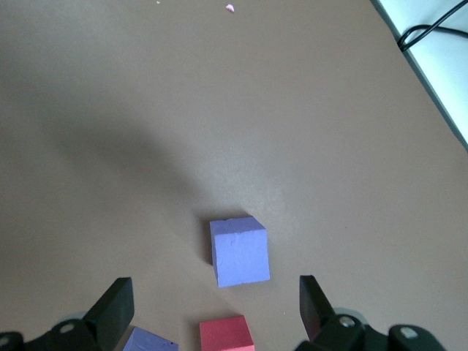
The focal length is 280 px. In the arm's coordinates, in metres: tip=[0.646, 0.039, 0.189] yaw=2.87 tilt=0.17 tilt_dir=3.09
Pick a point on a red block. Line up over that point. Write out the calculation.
Red block: pixel (221, 334)
Where the gripper would land: (199, 212)
Gap right in the image ≈ 0.021 m
Gap up in the image ≈ -0.147 m
Image right, in the arm's axes = (cos(yaw), sin(yaw)) = (cos(2.87), sin(2.87)) = (-0.963, 0.268)
Image up, in the arm's axes = (-sin(yaw), cos(yaw)) = (-0.268, -0.963)
Move = gap right × image right + gap up × image up = 0.021 × (-0.963, 0.268) + (-0.147) × (-0.268, -0.963) = (0.019, 0.147) m
Target = tip + move = (0.646, 0.039) + (0.019, 0.147) = (0.665, 0.186) m
Length of the move = √(0.019² + 0.147²) = 0.148 m
Lined up already (within 0.02 m)? 0.148 ≥ 0.02, so no
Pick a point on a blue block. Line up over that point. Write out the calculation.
Blue block: pixel (239, 239)
Where the gripper would land: (199, 212)
Gap right in the image ≈ 0.040 m
Gap up in the image ≈ -0.021 m
Image right, in the arm's axes = (cos(yaw), sin(yaw)) = (cos(2.87), sin(2.87)) = (-0.963, 0.268)
Image up, in the arm's axes = (-sin(yaw), cos(yaw)) = (-0.268, -0.963)
Move = gap right × image right + gap up × image up = 0.040 × (-0.963, 0.268) + (-0.021) × (-0.268, -0.963) = (-0.033, 0.031) m
Target = tip + move = (0.646, 0.039) + (-0.033, 0.031) = (0.613, 0.070) m
Length of the move = √((-0.033)² + 0.031²) = 0.045 m
Lined up already (within 0.02 m)? 0.045 ≥ 0.02, so no
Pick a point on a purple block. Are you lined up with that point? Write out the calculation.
Purple block: pixel (142, 340)
Where the gripper would land: (199, 212)
Gap right in the image ≈ -0.074 m
Gap up in the image ≈ -0.149 m
Image right, in the arm's axes = (cos(yaw), sin(yaw)) = (cos(2.87), sin(2.87)) = (-0.963, 0.268)
Image up, in the arm's axes = (-sin(yaw), cos(yaw)) = (-0.268, -0.963)
Move = gap right × image right + gap up × image up = -0.074 × (-0.963, 0.268) + (-0.149) × (-0.268, -0.963) = (0.111, 0.124) m
Target = tip + move = (0.646, 0.039) + (0.111, 0.124) = (0.757, 0.163) m
Length of the move = √(0.111² + 0.124²) = 0.166 m
Lined up (within 0.02 m)? 0.166 ≥ 0.02, so no
